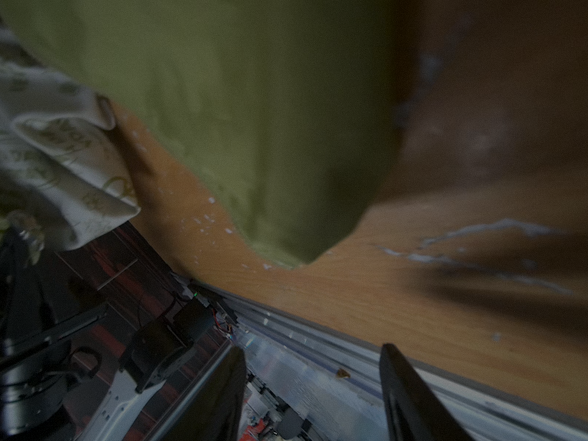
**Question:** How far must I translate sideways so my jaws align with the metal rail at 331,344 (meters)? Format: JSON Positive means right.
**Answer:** {"right_m": 0.020}

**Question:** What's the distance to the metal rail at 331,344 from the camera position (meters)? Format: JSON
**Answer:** {"estimate_m": 0.207}

